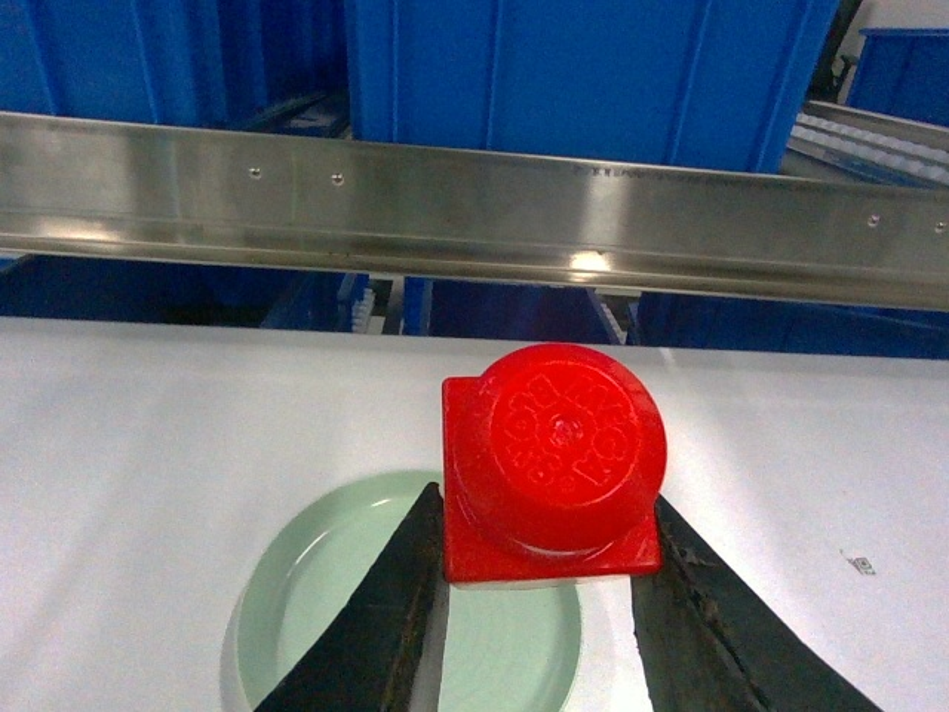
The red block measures 0.031 meters across.
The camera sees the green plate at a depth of 0.329 meters.
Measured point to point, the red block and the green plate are 0.298 meters apart.
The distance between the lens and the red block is 0.074 meters.
